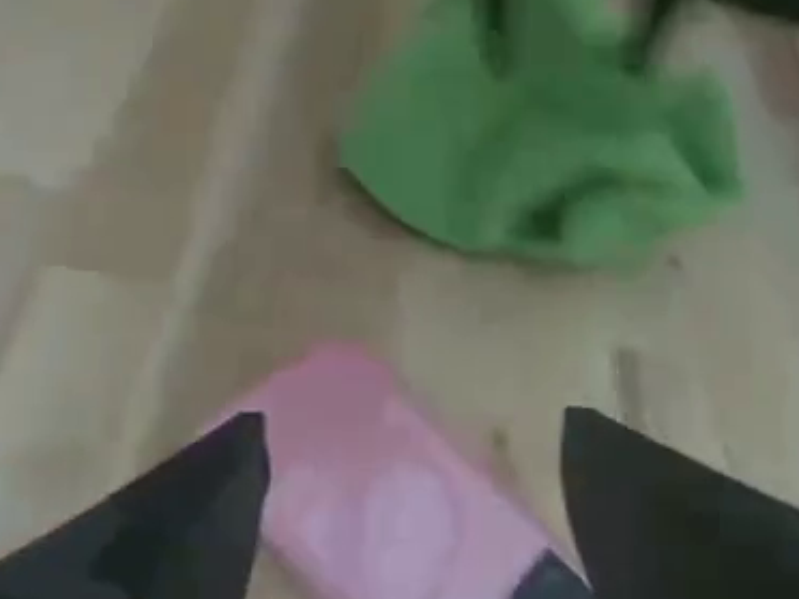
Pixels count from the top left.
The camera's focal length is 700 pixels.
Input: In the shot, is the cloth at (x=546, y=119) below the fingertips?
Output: No.
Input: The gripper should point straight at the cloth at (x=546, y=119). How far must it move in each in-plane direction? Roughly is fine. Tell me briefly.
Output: 7 centimeters right and 3 centimeters up should do it.
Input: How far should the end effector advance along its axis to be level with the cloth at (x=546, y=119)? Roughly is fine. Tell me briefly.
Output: That'd be 18 centimeters.
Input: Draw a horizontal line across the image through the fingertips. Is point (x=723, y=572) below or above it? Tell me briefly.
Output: Point (x=723, y=572) appears below the fingertips in the image.
